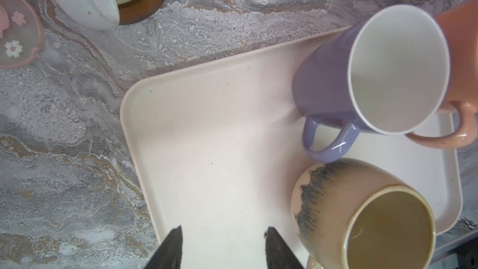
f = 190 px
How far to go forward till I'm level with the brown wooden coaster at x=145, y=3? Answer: I'd say 150 millimeters.
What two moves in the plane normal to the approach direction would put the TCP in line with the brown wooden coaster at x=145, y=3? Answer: 73 millimeters to the left and 110 millimeters up should do it.
